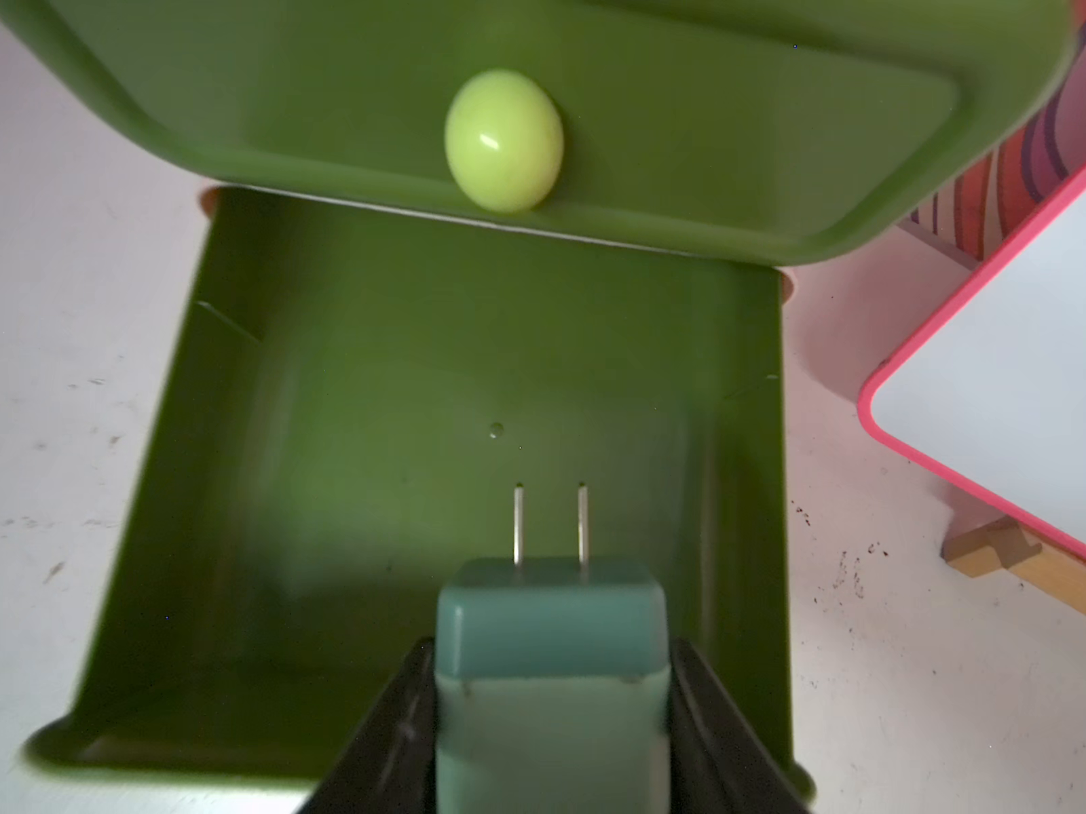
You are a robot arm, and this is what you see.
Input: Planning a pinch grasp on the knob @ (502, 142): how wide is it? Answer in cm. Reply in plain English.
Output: A grasp on the knob @ (502, 142) requires a jaw opening of about 2.4 cm.
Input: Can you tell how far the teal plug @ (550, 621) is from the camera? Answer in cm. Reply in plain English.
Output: Seen from the camera, the teal plug @ (550, 621) lies at a depth of 7.3 cm.
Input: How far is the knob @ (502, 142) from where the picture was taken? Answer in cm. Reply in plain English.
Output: Measured from the camera, the knob @ (502, 142) is 8.8 cm away.
